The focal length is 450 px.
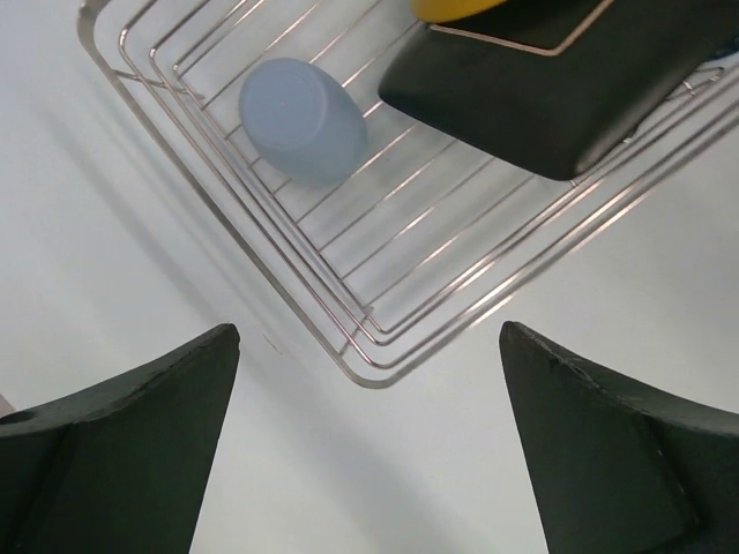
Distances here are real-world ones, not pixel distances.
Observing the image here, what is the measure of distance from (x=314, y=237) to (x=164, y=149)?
0.149 m

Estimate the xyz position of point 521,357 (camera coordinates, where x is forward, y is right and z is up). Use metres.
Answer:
(0.129, 0.045, -0.022)

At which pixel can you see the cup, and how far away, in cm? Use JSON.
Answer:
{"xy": [303, 121], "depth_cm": 27.0}

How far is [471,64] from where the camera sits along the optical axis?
0.253 m

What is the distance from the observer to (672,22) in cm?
19.6

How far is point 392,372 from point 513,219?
0.169m

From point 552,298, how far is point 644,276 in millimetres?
80

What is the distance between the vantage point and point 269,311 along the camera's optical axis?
40.2cm

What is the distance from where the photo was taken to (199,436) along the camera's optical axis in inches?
4.54

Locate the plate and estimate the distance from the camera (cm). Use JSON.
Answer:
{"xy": [554, 104], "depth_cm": 20.9}

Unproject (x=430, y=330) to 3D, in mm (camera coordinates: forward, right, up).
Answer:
(394, 57, -44)

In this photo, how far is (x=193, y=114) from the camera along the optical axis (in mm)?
379

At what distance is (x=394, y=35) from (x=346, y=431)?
341 millimetres

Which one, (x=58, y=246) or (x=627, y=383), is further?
(x=58, y=246)

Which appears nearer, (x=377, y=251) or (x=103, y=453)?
(x=103, y=453)

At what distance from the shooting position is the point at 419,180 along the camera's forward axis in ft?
1.231

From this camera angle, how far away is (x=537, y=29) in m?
0.230

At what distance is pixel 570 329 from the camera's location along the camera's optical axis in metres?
0.384

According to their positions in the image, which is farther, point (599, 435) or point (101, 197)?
point (101, 197)
